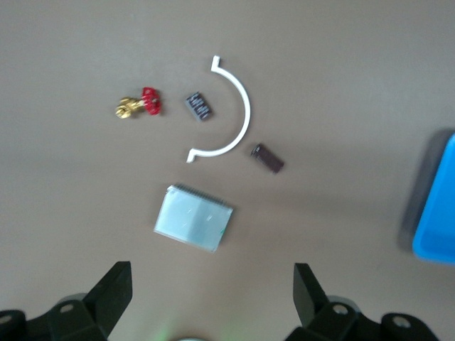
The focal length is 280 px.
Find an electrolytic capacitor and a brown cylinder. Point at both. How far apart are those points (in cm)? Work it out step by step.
Electrolytic capacitor: at (199, 107), depth ≈ 50.4 cm
Brown cylinder: at (268, 158), depth ≈ 52.9 cm
Gap across the image ≈ 15.9 cm
Depth gap = 52.9 − 50.4 = 2.5 cm
Straight-line distance = √(gap across the image² + depth gap²) = √(15.9² + 2.5²) = 16.1 cm
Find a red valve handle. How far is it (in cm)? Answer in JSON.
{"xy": [139, 104], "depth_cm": 50.5}
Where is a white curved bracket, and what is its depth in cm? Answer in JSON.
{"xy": [247, 113], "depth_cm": 51.0}
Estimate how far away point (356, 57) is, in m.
0.49
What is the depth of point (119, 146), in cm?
54.8
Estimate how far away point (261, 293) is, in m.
0.61
